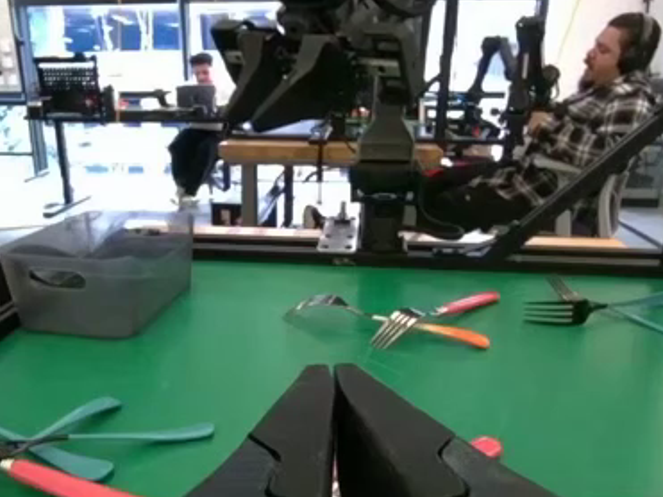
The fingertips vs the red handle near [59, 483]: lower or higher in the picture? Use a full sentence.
In the picture, the fingertips appear higher than the red handle near [59, 483].
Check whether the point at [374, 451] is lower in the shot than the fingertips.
Yes.
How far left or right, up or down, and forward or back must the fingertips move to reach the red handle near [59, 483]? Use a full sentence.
From the current fingertip position, the red handle near [59, 483] is reached by moving 0.138 m to the left, 0.167 m down and 0.182 m forward.
